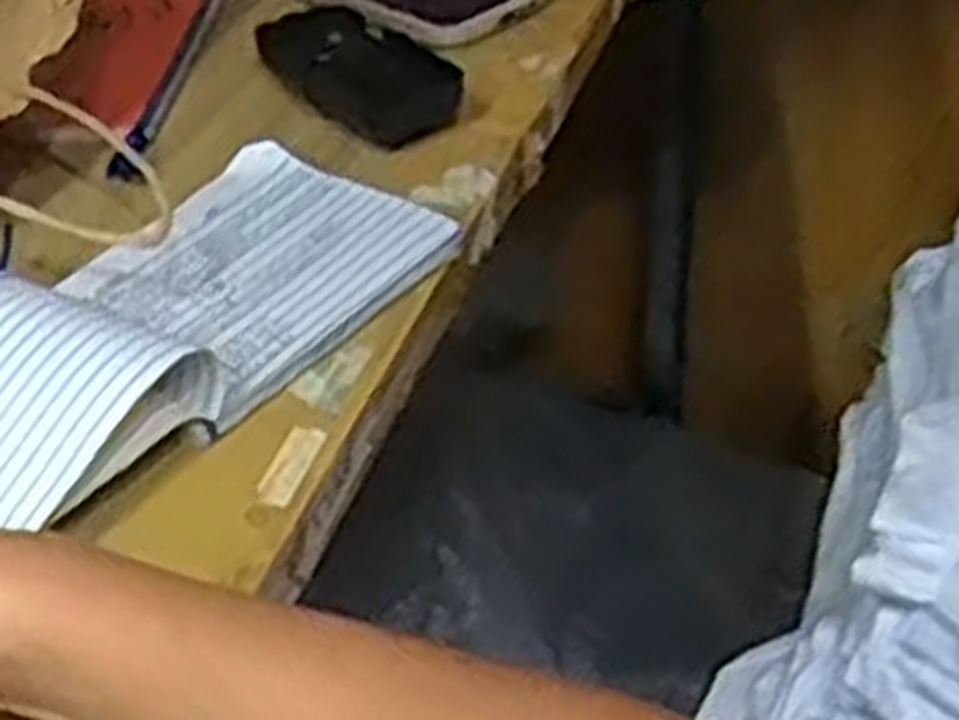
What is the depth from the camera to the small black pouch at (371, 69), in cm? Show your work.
Edge pixels: (262, 23), (453, 125)
Actual size across the view ≈ 9.7 cm
Size in the image = √((453 - 262)² + (125 - 23)²) = 217 px
Focal length ≈ 1570 px
Distance from the camera = focal length · actual size / size in the image = 1570 · 9.7 / 217 = 70.2 cm
